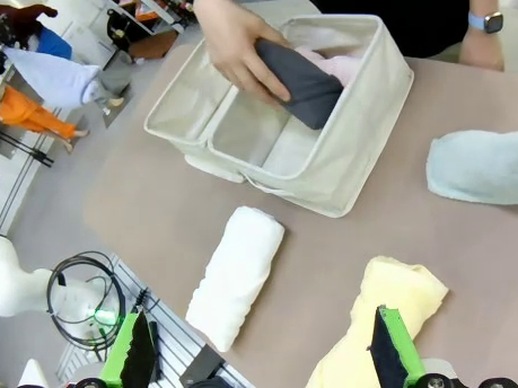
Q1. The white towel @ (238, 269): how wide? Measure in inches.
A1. 3.6 in

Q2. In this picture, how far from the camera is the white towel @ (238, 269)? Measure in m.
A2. 0.609 m

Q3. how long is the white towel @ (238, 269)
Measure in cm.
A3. 20.5 cm

